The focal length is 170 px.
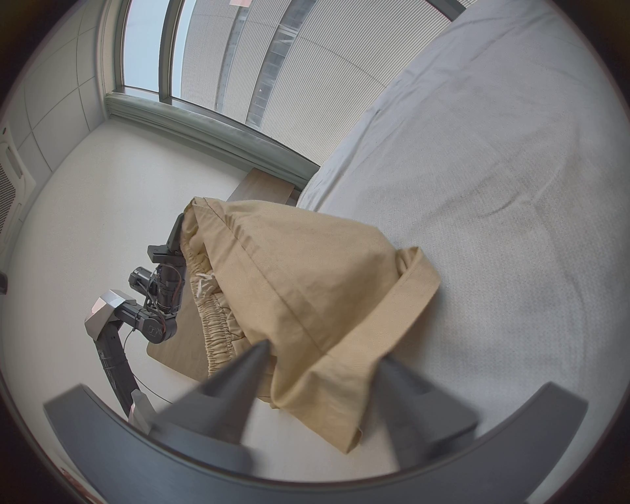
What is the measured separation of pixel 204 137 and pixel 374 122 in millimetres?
1304

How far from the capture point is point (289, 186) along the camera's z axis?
1.347 metres

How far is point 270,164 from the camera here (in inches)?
47.18

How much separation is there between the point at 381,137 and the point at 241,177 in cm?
128.8

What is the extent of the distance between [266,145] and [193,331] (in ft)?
4.206

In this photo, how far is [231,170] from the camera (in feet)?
4.198

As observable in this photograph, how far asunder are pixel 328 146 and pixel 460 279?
4.271ft

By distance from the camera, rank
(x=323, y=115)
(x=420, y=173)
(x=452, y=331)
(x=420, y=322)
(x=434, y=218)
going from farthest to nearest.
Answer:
(x=323, y=115) > (x=420, y=173) > (x=434, y=218) > (x=420, y=322) > (x=452, y=331)

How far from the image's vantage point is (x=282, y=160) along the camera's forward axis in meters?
1.155

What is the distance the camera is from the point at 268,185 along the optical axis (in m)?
1.271

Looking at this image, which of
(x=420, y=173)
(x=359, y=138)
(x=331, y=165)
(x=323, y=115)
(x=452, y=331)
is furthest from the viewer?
(x=323, y=115)

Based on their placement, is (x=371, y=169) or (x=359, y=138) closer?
(x=371, y=169)

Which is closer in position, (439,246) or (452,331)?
(452,331)

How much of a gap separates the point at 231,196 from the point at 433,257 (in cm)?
128.3

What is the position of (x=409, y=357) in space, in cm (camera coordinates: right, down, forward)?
(7.2, 8.0, 10.7)

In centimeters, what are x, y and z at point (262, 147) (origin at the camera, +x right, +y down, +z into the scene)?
(-37.6, -76.0, 108.5)

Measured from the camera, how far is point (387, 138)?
0.310 m

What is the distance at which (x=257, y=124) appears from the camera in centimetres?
109.3

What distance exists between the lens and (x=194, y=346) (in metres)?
0.727

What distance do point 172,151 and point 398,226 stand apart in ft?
5.999

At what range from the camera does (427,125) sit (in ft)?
0.632

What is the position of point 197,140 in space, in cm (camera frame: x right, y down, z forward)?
(-97.4, -92.7, 107.5)
